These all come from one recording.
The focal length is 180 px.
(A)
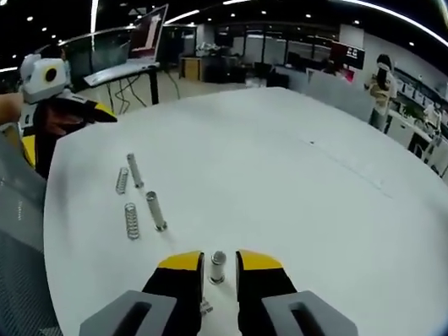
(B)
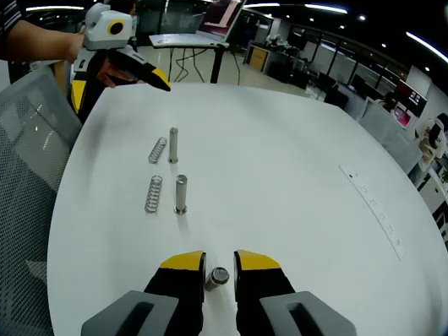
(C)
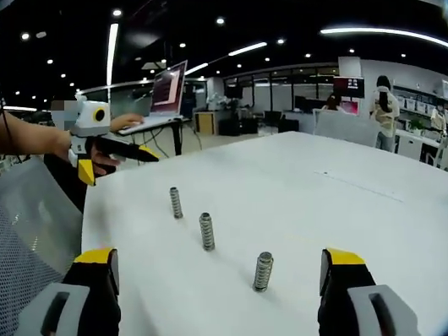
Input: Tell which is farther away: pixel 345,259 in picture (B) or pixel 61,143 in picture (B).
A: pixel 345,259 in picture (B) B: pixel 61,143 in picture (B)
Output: B: pixel 61,143 in picture (B)
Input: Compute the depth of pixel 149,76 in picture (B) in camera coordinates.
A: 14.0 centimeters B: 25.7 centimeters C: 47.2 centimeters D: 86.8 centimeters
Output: B: 25.7 centimeters
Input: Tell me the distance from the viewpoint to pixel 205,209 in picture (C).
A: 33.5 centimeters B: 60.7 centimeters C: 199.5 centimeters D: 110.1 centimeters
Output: A: 33.5 centimeters
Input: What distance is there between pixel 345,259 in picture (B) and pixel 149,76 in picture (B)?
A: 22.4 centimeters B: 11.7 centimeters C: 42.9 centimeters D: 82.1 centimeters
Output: C: 42.9 centimeters
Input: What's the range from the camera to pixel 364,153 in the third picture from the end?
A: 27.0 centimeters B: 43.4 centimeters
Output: B: 43.4 centimeters
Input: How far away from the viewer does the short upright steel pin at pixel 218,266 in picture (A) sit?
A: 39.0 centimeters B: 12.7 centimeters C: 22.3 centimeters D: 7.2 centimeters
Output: B: 12.7 centimeters
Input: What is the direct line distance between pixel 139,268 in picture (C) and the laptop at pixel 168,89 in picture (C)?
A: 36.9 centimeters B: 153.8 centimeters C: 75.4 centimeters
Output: C: 75.4 centimeters
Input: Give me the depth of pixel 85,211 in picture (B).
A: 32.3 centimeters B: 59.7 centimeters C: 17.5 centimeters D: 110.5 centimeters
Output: C: 17.5 centimeters
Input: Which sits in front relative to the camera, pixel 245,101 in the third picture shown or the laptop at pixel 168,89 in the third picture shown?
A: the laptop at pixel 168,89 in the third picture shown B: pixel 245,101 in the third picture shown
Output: A: the laptop at pixel 168,89 in the third picture shown
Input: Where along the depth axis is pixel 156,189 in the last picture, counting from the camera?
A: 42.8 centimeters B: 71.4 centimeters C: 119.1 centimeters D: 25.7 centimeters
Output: A: 42.8 centimeters
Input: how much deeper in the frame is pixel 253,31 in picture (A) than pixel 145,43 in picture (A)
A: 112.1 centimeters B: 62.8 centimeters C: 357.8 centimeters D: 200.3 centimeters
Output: C: 357.8 centimeters
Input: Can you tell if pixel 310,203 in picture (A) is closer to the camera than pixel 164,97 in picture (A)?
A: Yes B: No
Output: A: Yes
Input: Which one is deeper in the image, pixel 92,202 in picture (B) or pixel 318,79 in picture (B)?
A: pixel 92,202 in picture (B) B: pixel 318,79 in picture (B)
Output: B: pixel 318,79 in picture (B)
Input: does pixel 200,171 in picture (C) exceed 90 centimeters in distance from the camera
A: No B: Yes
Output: A: No
